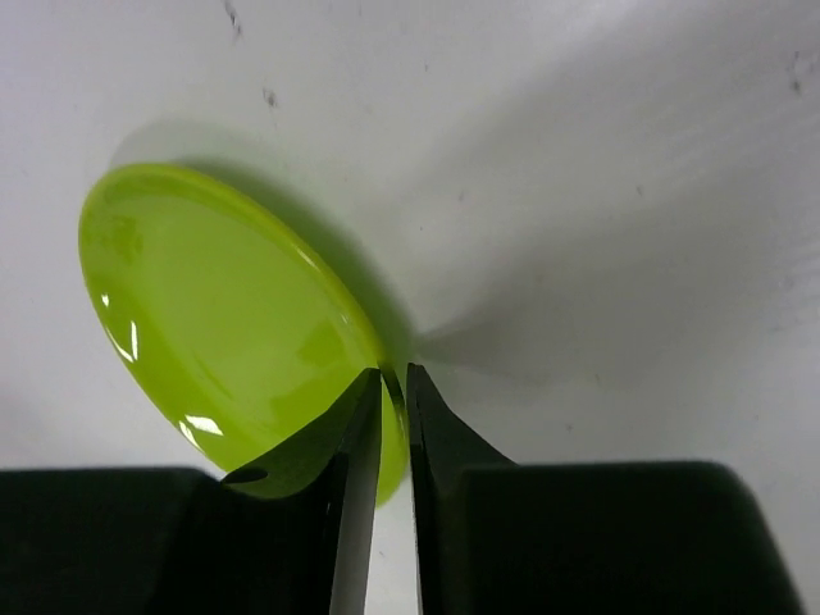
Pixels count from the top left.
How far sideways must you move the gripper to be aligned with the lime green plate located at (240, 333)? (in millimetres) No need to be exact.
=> Left by 56 millimeters.
